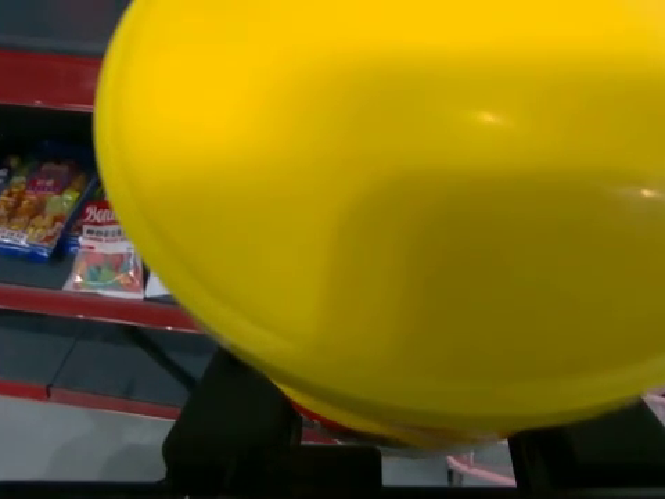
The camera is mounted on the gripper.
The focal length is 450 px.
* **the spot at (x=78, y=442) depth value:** 103 centimetres
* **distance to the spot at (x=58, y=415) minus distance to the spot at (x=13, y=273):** 33 centimetres
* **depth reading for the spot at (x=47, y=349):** 109 centimetres
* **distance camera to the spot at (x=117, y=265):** 72 centimetres
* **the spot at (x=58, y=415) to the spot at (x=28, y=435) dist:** 7 centimetres
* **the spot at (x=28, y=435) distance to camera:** 105 centimetres
